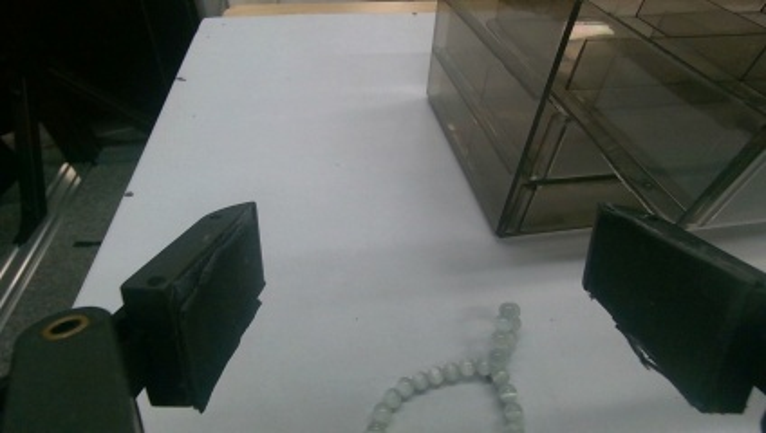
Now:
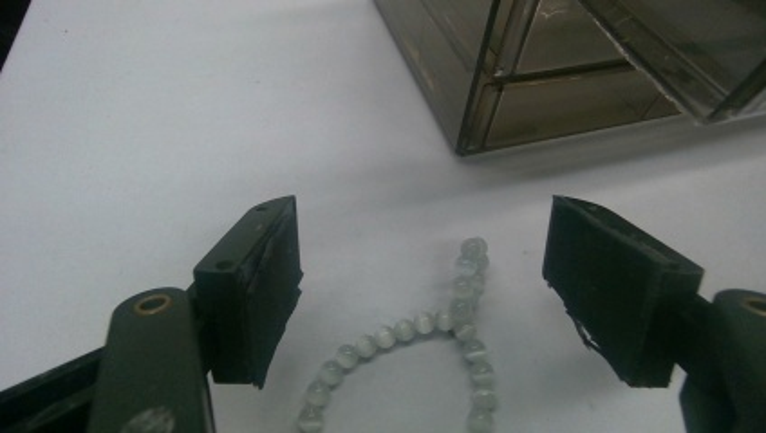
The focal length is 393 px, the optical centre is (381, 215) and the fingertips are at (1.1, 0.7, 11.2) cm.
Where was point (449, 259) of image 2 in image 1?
[486, 320]
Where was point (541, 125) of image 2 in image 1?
[567, 217]
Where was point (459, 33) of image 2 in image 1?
[504, 145]
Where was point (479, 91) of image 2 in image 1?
[518, 188]
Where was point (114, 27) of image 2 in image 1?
[229, 115]
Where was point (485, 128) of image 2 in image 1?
[521, 217]
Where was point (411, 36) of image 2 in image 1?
[462, 137]
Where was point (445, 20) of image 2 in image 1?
[492, 132]
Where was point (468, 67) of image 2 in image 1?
[510, 170]
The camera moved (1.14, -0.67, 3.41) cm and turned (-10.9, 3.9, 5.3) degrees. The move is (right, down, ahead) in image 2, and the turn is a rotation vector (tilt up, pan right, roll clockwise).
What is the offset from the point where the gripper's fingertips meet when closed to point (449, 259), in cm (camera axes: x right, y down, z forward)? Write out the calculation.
Same point in image 1: (486, 320)
Lens distortion: small
Without the rotation = (486, 320) rotated by (10.9, -3.9, -5.3) degrees = (461, 234)
Shift in y = 234 - 259 = -25 px
Pixels from centre = 234 - 215 = 19 px
Depth = (focal length * move down - pixels from centre * move ahead) / shift = (393 * (-0.67) - 19 * 3.41) / (-25) = (-263.31 - 64.79) / (-25) = -328.1 / (-25) = 13.1 cm
Right of the camera = (x - centre x) * depth / focal length = (449 - 381) * 13.1 / 393 = 2.3 cm
Down from the camera = (y - centre y) * depth / focal length = (259 - 215) * 13.1 / 393 = 1.5 cm
From the fingertips = (right, down, depth) - fingertips = (2.3, 1.5, 13.1) - (1.1, 0.7, 11.2) = (1.2, 0.8, 1.9) cm
Is that point where the fingertips would close? no
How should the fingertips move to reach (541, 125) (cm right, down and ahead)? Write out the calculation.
Same point in image 1: (567, 217)
Lens distortion: small
Without the rotation = (567, 217) rotated by (10.9, -3.9, -5.3) degrees = (535, 127)
Shift in x = 535 - 541 = -6 px, too small to triangulate
Depth ~ 14.2 cm
Right of the camera = (x - centre x) * depth / focal length = (541 - 381) * 14.2 / 393 = 5.8 cm
Down from the camera = (y - centre y) * depth / focal length = (125 - 215) * 14.2 / 393 = -3.3 cm
From the fingertips = (right, down, depth) - fingertips = (5.8, -3.3, 14.2) - (1.1, 0.7, 11.2) = (4.7, -4.0, 3.0) cm
Is that point where the fingertips would close? no
